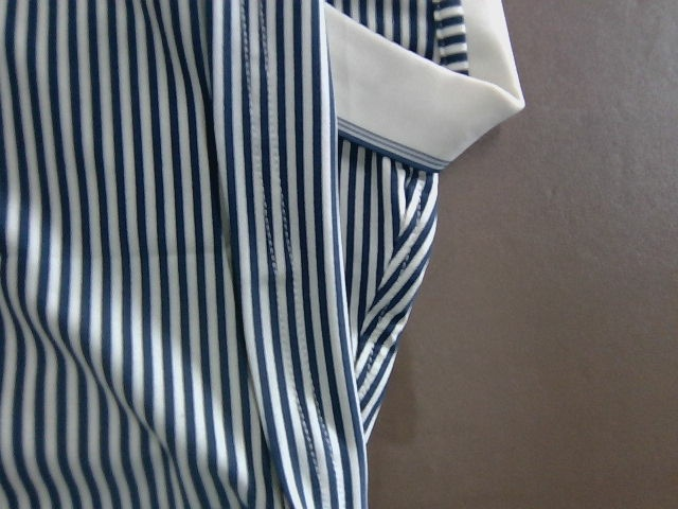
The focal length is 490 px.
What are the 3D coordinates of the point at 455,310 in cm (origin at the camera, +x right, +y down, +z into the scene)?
(4.6, 2.3, 19.7)

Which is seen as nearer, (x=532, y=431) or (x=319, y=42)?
(x=319, y=42)

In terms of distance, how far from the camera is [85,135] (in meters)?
0.165

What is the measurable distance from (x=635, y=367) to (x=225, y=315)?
0.175m

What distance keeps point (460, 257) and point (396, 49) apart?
8.4cm

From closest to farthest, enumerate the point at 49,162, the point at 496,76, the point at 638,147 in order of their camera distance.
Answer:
the point at 49,162
the point at 496,76
the point at 638,147

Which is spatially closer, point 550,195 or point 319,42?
point 319,42

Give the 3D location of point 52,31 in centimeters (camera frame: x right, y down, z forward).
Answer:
(-9.6, -7.4, 16.3)

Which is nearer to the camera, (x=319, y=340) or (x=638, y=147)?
(x=319, y=340)

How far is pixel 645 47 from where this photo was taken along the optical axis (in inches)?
8.40

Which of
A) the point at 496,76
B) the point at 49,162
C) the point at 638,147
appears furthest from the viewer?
the point at 638,147

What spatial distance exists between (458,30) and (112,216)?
143 millimetres

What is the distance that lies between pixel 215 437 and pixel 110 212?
0.084 meters

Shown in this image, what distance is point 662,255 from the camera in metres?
0.215

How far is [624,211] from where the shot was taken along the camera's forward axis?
21.1cm

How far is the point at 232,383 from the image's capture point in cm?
17.1

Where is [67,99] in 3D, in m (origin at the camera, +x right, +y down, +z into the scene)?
(-0.091, -0.051, 0.164)

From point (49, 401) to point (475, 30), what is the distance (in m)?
0.201

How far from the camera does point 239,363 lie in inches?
6.79

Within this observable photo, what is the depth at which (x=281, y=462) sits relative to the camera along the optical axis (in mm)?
165

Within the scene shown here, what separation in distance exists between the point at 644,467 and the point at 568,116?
0.156 metres

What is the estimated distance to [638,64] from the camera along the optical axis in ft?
0.698

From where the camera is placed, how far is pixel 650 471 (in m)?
0.214
